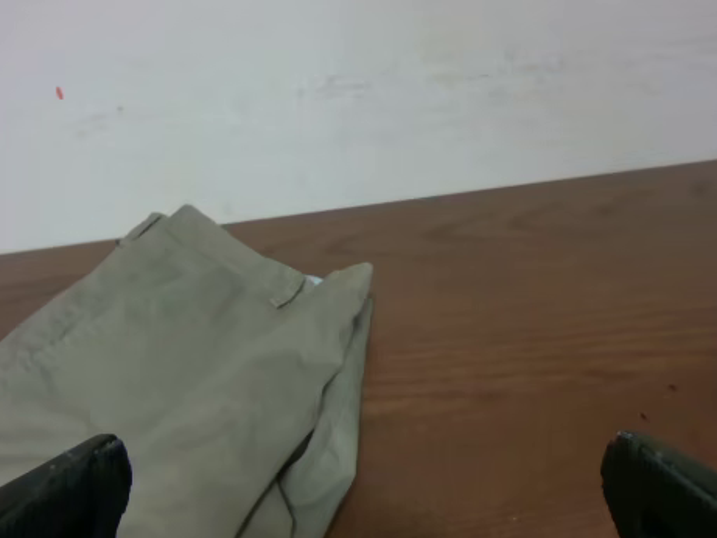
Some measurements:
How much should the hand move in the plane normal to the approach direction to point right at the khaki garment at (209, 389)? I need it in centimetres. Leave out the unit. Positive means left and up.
[9.3, -11.6]
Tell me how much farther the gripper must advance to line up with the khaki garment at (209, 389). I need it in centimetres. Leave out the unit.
16.8
